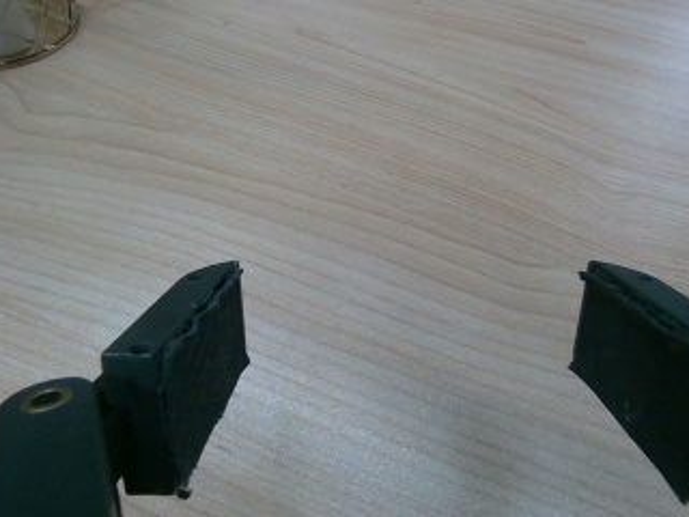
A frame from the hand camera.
I'd like the distance from the camera to the tabletop at [429, 160]. [cm]
19.0
I'd like the distance from the camera to the spot at [425, 397]. [cm]
13.5
I'd like the distance from the camera to the spot at [265, 455]. [cm]
12.7
I'd like the distance from the camera to the spot at [349, 494]. [cm]
12.1
I'd like the distance from the camera to the spot at [444, 496]. [cm]
12.1
I'd like the distance from the camera to the spot at [638, 70]. [cm]
22.6
What's the distance from my viewpoint to the spot at [315, 436]? [cm]
13.0
How far is the spot at [526, 382] from me, looking through this camera? [cm]
13.7
